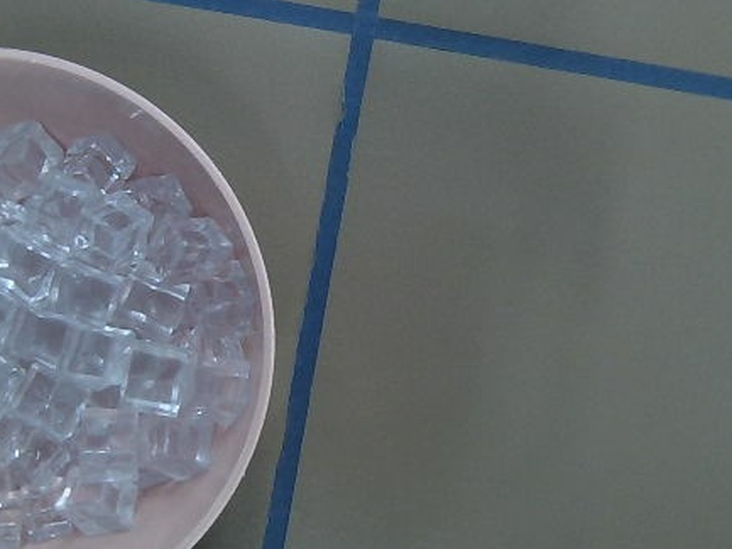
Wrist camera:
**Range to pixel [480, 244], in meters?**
About 0.367 m.

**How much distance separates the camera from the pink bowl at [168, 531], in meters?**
About 0.291 m.

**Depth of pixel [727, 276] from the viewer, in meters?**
About 0.371 m.

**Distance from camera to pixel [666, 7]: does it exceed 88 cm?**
Nope.

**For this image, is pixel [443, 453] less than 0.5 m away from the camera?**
Yep.

